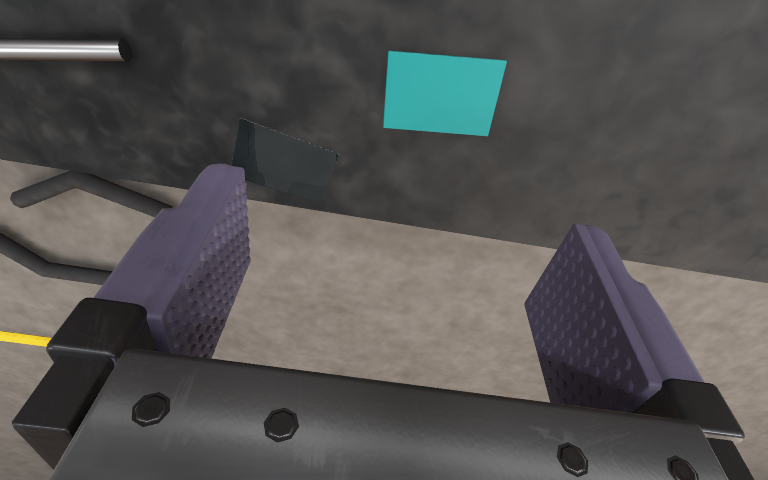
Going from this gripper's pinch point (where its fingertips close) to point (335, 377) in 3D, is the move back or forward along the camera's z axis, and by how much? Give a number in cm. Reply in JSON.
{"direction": "back", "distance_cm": 6.6}

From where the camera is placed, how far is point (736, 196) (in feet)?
1.41

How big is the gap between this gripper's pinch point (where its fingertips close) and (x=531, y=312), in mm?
50

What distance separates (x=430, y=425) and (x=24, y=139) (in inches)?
21.07

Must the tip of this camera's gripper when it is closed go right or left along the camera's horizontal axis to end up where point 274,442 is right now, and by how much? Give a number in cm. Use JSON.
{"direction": "left", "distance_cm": 2.0}

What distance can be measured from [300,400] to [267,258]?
5.960ft

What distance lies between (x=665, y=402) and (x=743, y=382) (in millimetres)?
3004

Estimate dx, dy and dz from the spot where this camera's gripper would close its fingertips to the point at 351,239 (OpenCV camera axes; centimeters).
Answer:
(-13.9, -0.3, 158.1)

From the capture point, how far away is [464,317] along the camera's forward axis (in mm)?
2018

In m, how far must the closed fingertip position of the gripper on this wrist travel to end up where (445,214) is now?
0.34

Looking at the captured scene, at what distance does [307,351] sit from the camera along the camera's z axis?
89.74 inches

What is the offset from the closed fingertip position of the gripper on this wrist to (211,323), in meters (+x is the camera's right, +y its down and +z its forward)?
(-0.050, 0.020, -0.024)

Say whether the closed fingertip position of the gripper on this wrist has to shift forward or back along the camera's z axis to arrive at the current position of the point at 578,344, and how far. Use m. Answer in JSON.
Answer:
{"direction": "back", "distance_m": 0.021}

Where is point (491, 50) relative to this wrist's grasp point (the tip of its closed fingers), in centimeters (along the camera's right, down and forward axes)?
(8.4, -15.8, 21.5)

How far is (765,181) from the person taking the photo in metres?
0.42

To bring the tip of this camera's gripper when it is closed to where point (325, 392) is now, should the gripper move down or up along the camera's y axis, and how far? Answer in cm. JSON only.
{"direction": "down", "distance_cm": 2.2}

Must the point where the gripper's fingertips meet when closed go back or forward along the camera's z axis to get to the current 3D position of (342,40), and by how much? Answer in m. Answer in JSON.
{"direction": "forward", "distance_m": 0.215}

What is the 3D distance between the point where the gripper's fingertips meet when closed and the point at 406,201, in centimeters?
32.6

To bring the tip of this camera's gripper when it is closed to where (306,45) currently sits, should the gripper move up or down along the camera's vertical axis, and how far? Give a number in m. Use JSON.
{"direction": "up", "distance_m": 0.164}

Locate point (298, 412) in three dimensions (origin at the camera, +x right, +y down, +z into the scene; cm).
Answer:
(-1.2, 2.5, 6.0)
